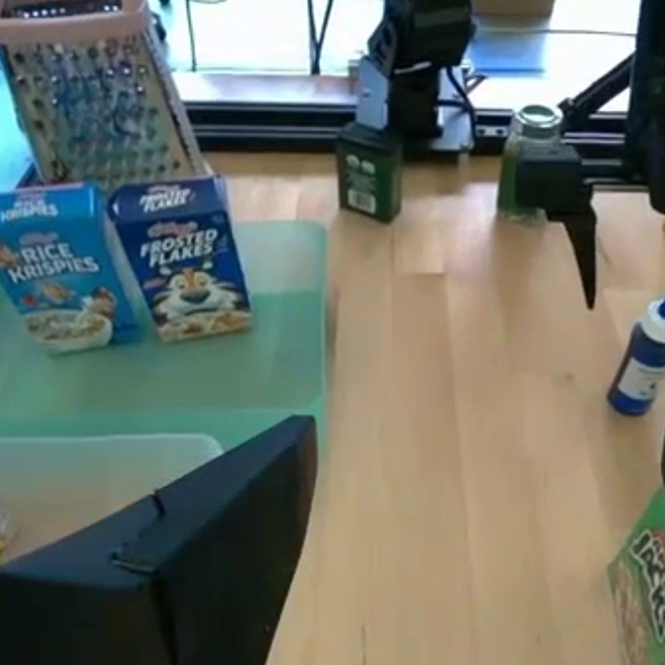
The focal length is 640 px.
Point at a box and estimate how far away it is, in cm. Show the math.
Pixel: (46, 237)
Edges: (1, 282), (116, 252)
Apparent size = sqrt((116 - 1)**2 + (282 - 252)**2) = 119 px
Physical size ~ 8.0 cm
Distance = focal length * physical size / apparent size = 640 * 8.0 / 119 = 43.0 cm
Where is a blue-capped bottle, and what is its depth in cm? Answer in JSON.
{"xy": [658, 330], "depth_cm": 42.5}
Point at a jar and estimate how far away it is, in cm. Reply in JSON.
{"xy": [534, 120], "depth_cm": 58.0}
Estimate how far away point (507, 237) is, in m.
0.622
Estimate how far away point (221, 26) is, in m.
2.609
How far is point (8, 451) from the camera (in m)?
0.376
